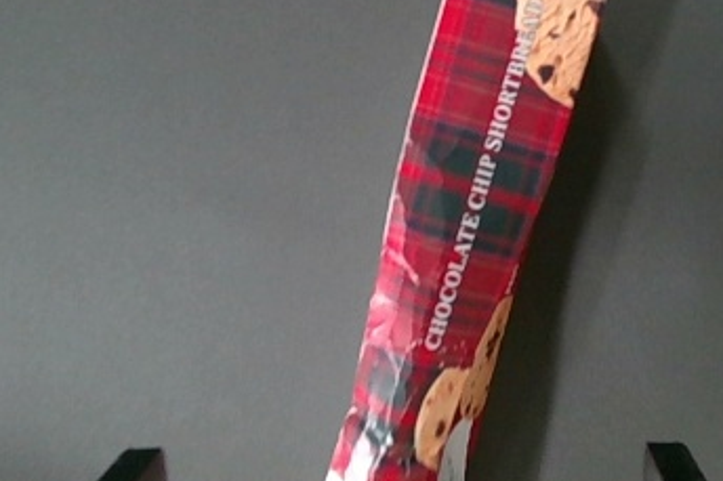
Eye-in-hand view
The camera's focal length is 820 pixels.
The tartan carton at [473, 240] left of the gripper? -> Nope.
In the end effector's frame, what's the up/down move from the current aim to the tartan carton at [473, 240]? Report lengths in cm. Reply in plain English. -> You need 3.1 cm up.
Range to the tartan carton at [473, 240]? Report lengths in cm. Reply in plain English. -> It's about 20.7 cm away.
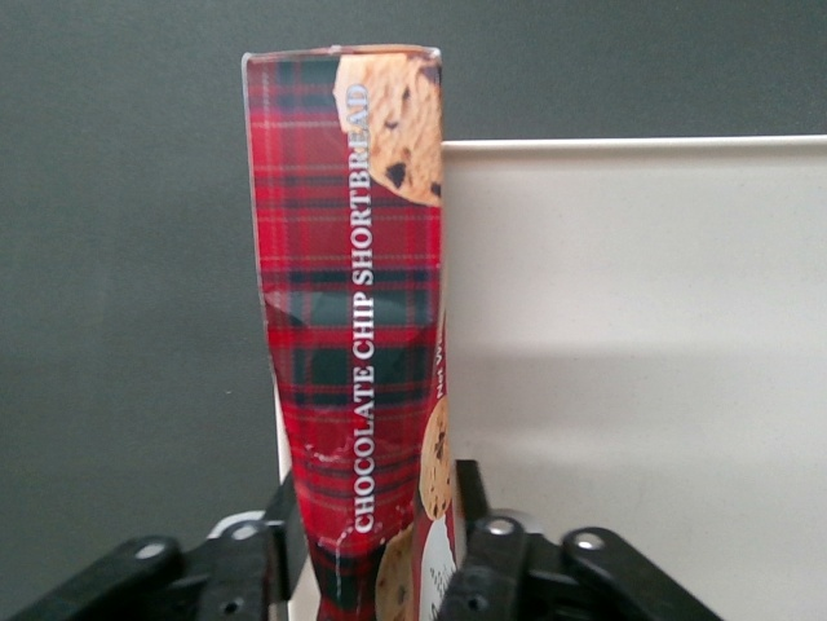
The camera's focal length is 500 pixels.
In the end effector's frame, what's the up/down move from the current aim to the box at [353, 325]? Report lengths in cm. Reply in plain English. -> You need 6.0 cm up.
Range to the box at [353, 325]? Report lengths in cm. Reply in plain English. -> It's about 10.4 cm away.
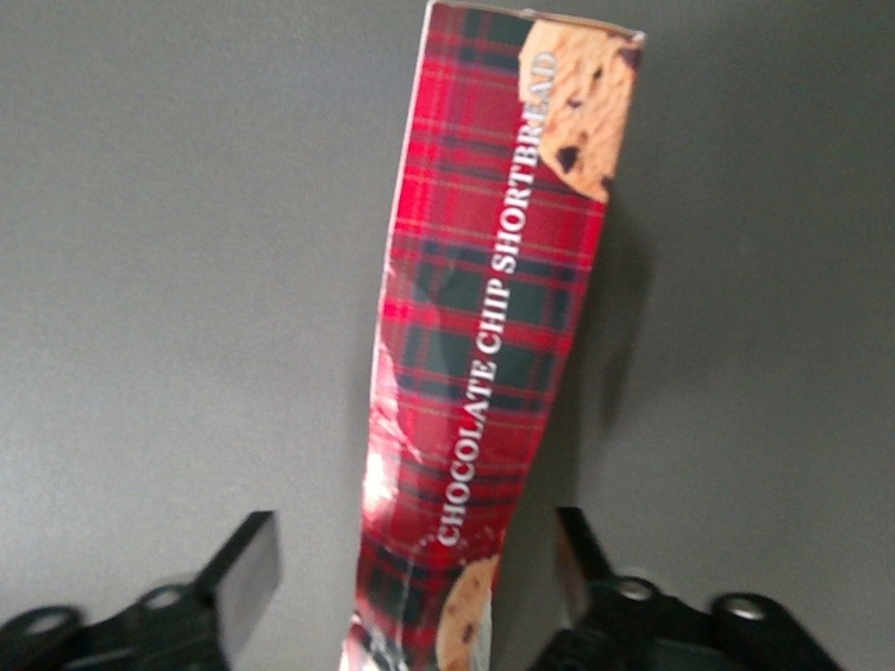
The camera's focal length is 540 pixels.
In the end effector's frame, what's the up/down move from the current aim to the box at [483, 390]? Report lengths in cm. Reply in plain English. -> You need 5.3 cm up.
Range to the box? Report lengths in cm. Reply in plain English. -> It's about 10.3 cm away.
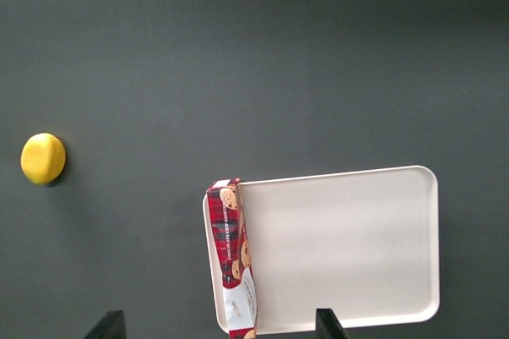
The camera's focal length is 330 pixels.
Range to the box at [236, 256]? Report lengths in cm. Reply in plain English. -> It's about 45.3 cm away.
